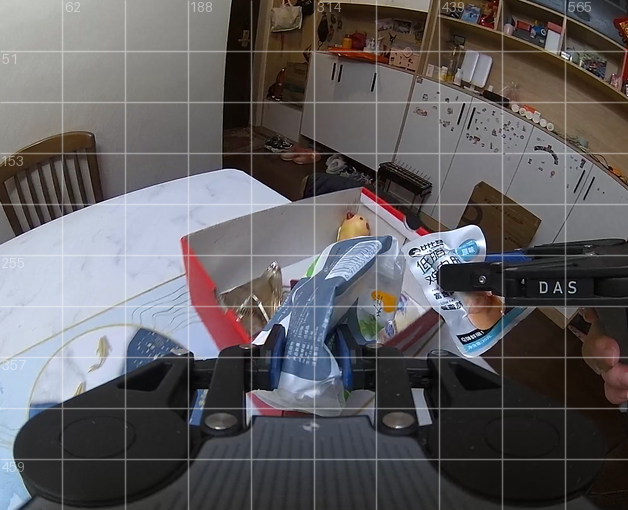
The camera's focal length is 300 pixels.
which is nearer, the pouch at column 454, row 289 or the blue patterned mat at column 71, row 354 The pouch
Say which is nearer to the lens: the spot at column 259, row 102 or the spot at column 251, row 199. The spot at column 251, row 199
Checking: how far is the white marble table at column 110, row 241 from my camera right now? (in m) Around 0.432 m
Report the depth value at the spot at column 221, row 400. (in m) Around 0.067 m
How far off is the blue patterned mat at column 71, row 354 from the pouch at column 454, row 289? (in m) Around 0.416 m
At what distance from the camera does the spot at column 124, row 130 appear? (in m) Around 0.953 m
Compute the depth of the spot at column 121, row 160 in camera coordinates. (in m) Around 1.012 m
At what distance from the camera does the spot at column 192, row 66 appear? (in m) Around 0.993 m
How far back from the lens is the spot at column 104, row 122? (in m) Around 0.871 m
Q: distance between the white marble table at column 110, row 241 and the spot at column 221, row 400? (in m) Around 0.492 m
